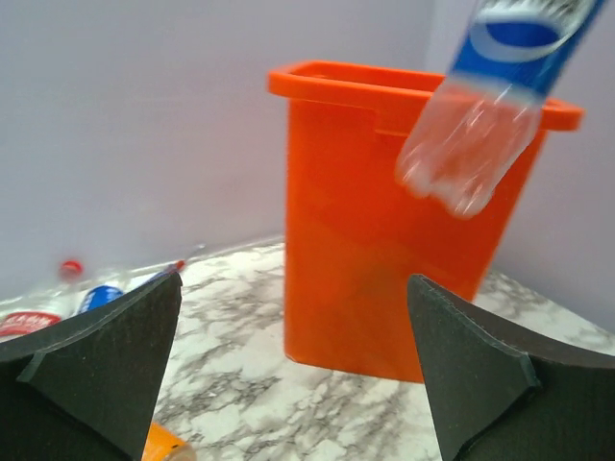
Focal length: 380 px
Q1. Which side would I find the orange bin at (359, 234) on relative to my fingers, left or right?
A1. Right, that's it.

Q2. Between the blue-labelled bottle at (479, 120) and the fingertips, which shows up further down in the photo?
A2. The fingertips are further down in the photo.

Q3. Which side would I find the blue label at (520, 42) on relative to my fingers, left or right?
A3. Right, that's it.

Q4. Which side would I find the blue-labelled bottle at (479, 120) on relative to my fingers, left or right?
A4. Right, that's it.

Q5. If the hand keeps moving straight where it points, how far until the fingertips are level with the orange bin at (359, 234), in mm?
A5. 186 millimetres along the approach axis.

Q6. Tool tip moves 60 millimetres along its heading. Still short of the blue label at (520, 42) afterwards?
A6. yes

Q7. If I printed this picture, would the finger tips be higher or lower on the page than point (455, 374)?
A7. The finger tips are higher in the picture.

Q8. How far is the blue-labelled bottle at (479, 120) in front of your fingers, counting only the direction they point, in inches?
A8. Something like 3.2 inches.

